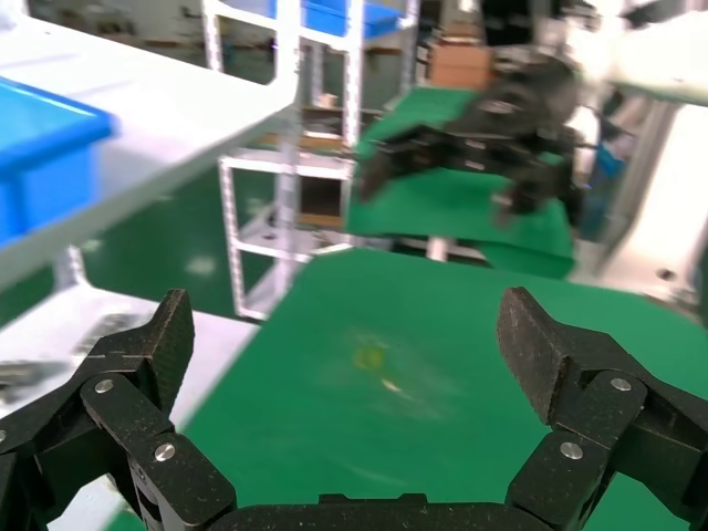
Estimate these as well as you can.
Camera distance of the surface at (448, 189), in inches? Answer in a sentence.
From the viewpoint of this photo, the surface at (448, 189) is 56.5 inches away.
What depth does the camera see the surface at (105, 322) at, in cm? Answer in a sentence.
The surface at (105, 322) sits 77.5 centimeters from the camera.
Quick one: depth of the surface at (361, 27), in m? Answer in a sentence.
The z-distance from the camera to the surface at (361, 27) is 1.343 meters.
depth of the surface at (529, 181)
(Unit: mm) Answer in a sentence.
From the lens, the surface at (529, 181) is about 320 millimeters away.
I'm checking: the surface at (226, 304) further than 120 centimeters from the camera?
yes
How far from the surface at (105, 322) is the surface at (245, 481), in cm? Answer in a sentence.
Between the surface at (245, 481) and the surface at (105, 322), the distance is 47.0 centimeters.
